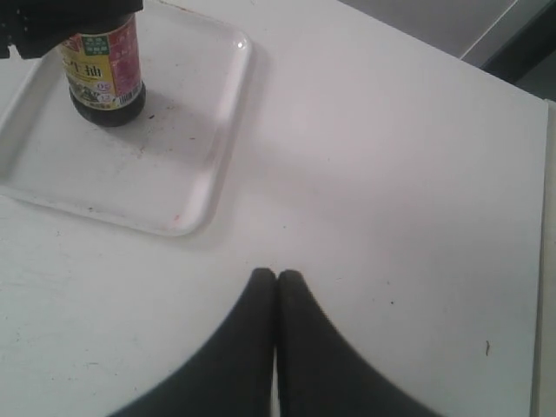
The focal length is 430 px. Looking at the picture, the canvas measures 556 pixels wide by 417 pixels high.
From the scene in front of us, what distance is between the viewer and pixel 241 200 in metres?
0.431

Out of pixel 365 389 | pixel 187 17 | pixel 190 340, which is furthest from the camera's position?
pixel 187 17

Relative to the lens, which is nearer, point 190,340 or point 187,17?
point 190,340

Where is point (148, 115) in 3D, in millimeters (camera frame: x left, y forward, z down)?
(132, 442, -77)

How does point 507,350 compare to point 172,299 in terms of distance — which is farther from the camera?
point 507,350

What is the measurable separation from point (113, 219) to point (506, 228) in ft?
1.394

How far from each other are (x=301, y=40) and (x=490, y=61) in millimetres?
790

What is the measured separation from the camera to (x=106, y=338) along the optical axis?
0.354 metres

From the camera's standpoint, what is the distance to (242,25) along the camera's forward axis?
1.719 ft

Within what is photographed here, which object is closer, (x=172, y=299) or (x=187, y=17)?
(x=172, y=299)

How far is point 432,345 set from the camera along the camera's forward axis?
1.372 ft

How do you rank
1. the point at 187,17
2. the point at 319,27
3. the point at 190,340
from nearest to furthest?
the point at 190,340, the point at 187,17, the point at 319,27

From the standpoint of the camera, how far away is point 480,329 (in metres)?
0.438

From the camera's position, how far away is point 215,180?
433 millimetres

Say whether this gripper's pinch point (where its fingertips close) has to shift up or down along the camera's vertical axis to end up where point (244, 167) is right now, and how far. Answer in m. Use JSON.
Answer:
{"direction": "up", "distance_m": 0.056}

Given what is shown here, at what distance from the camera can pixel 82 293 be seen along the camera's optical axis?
36.3cm

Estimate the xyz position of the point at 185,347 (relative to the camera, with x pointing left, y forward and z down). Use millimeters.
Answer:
(77, 365, 134)

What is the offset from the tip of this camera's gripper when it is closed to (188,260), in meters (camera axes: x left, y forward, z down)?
(0.081, 0.275, 0.033)

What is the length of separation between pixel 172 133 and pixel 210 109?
0.167 ft

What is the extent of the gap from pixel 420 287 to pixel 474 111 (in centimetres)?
25.8

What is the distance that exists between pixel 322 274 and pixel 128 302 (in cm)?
18.0

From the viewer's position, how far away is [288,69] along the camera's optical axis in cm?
51.4

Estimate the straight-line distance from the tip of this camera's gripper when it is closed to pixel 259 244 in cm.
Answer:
29.8

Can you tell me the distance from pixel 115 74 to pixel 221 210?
154 mm

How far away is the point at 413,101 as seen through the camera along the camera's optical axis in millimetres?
541

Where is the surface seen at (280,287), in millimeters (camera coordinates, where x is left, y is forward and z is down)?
(-1, 105, 24)

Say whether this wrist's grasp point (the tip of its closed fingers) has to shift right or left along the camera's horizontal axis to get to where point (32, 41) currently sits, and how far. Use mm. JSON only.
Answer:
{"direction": "left", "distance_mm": 144}
